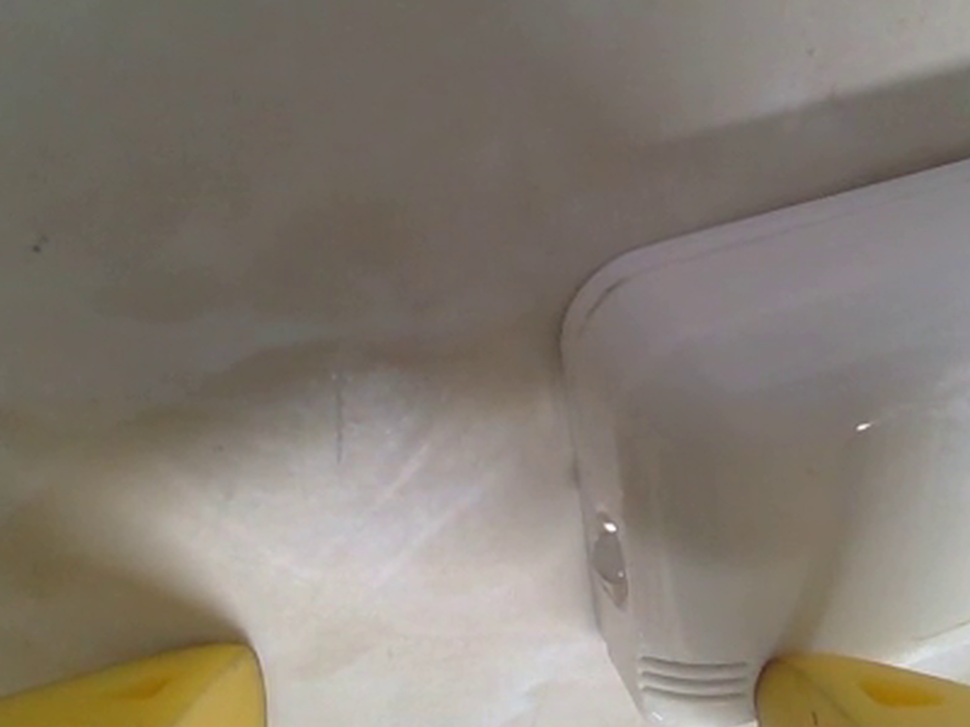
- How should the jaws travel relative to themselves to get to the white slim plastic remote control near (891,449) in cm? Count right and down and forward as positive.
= 2.9, -3.1, -0.5
